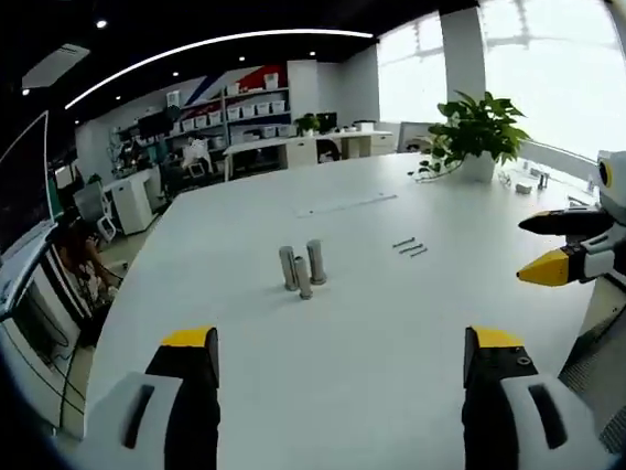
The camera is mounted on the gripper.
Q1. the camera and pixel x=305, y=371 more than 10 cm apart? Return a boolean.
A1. true

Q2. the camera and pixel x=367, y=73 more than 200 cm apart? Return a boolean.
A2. true

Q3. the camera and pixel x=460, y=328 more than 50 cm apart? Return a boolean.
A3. false

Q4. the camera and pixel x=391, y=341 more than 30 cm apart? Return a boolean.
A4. false

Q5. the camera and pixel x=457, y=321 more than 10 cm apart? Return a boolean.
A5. true

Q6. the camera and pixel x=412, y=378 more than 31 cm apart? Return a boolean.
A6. false

